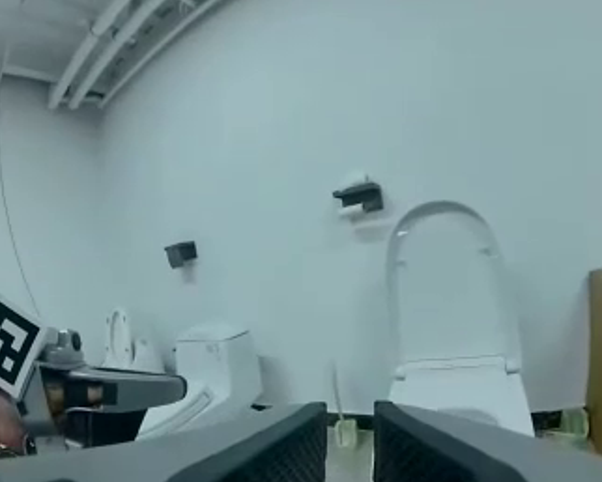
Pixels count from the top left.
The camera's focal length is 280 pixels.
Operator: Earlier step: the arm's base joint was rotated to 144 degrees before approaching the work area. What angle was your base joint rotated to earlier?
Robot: 144 degrees
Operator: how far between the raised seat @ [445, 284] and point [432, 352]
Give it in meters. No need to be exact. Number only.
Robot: 0.21
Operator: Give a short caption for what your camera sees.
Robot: Robot gripper in a white-walled restroom
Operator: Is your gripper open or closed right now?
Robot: Partly open
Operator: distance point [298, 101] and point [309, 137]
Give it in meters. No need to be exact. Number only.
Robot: 0.19
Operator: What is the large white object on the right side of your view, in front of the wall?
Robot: It is a toilet with its lid raised.
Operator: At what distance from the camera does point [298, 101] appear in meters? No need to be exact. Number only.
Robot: 1.25
